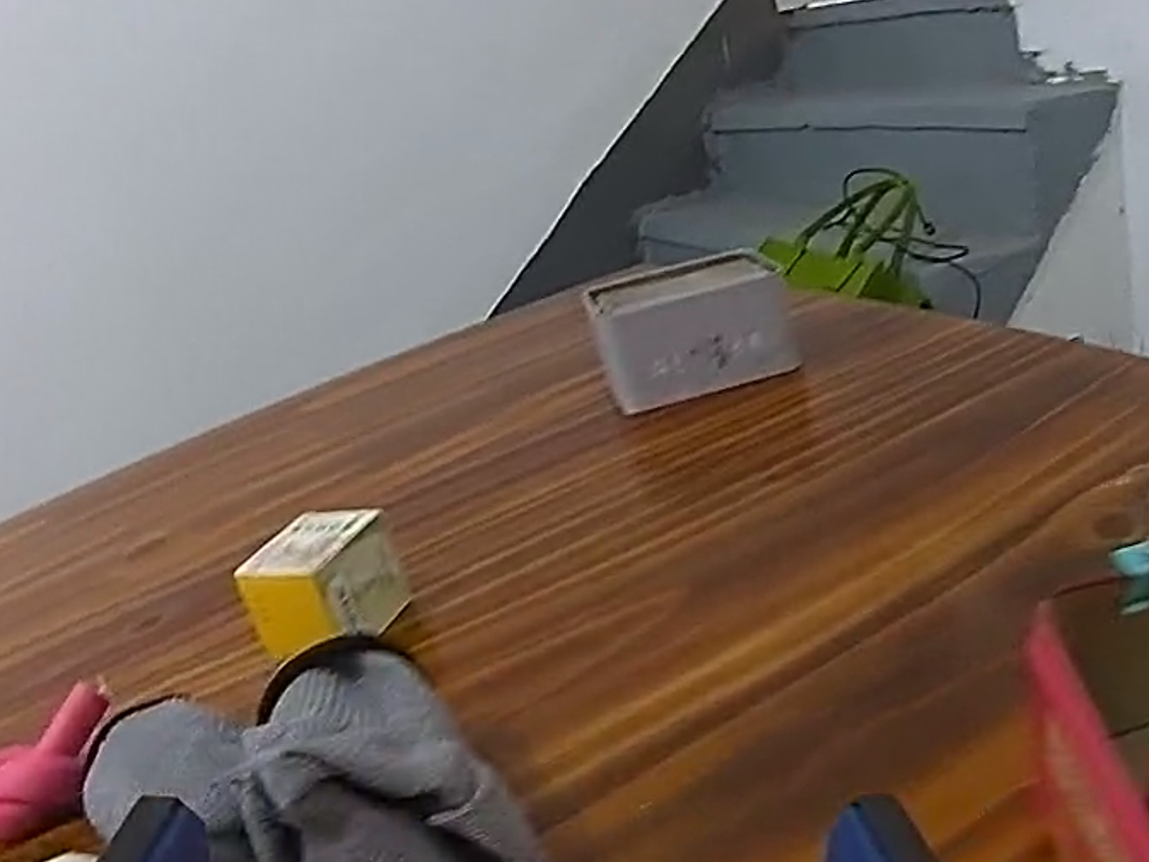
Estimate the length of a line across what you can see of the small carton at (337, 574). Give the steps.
Actual size ≈ 6.4 cm
Opposite edges: (249, 609), (393, 553)
Size in the image = √((393 - 249)² + (609 - 553)²) = 155 px
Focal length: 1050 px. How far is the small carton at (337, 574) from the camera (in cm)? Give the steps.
Depth = focal length × actual size / size in the image = 1050 × 6.4 / 155 = 43.4 cm
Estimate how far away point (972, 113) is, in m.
1.32
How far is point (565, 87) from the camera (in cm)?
194.1
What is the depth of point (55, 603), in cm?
57.6
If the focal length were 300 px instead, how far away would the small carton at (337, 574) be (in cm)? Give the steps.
Depth = focal length × actual size / size in the image = 300 × 6.4 / 155 = 12.4 cm
